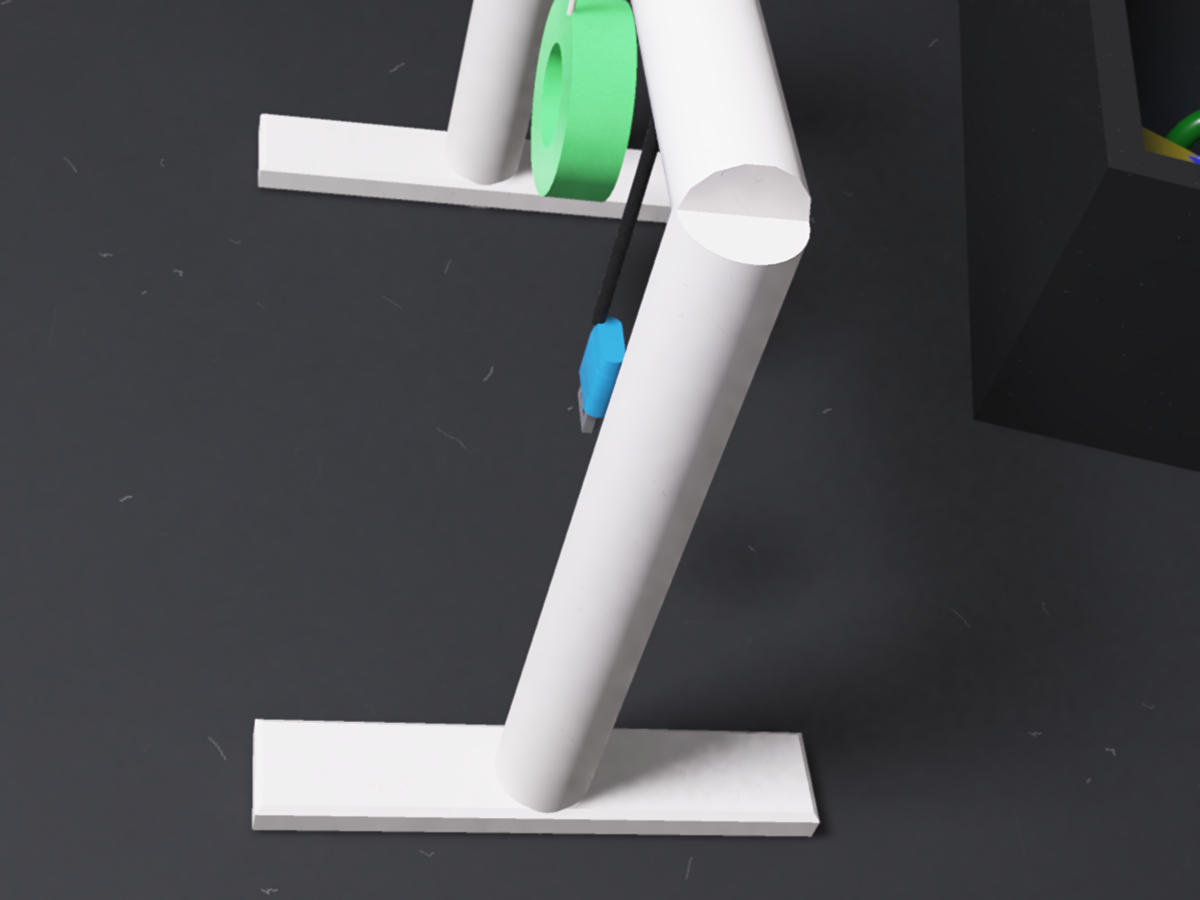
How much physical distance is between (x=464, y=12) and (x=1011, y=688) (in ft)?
1.174

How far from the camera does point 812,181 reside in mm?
762

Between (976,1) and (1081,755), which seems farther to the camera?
(976,1)

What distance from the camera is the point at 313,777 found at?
1.727 feet

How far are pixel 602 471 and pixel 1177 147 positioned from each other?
1.184 feet

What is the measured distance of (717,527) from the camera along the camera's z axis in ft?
2.076

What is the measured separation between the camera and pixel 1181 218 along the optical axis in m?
0.615

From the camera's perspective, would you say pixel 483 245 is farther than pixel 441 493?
Yes

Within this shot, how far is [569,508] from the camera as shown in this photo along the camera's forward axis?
62.4 centimetres

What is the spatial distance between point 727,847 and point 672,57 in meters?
0.247

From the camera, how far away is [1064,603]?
0.644 m

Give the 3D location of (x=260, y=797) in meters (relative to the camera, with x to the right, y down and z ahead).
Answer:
(-0.091, 0.094, 0.520)

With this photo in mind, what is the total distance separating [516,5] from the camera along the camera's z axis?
25.30 inches

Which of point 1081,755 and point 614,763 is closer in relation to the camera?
point 614,763

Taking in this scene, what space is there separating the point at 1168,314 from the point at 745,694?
0.196 m

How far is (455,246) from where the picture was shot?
0.694 meters

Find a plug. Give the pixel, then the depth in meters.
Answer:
(600,372), 0.502 meters

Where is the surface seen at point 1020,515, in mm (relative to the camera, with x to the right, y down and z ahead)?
(145, 23, 666)
